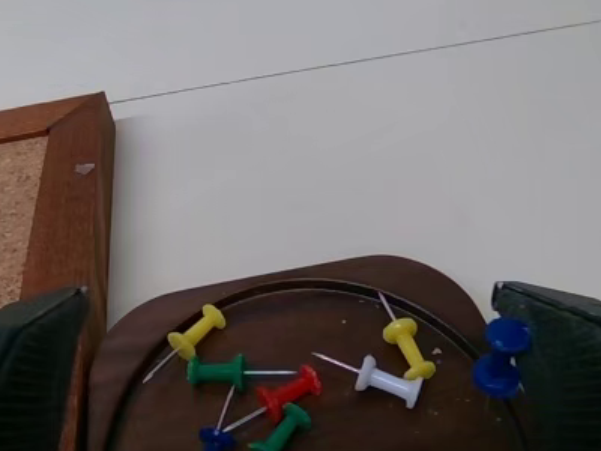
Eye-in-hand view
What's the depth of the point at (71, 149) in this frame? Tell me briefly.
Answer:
The scene depth at the point at (71, 149) is 186 millimeters.
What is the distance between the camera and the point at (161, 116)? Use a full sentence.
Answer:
Relative to the camera, the point at (161, 116) sits at a depth of 221 millimeters.
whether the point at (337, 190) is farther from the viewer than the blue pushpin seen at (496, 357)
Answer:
Yep
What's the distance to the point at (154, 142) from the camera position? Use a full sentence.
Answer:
The distance from the camera to the point at (154, 142) comes out to 210 millimeters.
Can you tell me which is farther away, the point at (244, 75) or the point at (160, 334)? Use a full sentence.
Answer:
Between the point at (244, 75) and the point at (160, 334), the one lying at greater depth is the point at (244, 75).
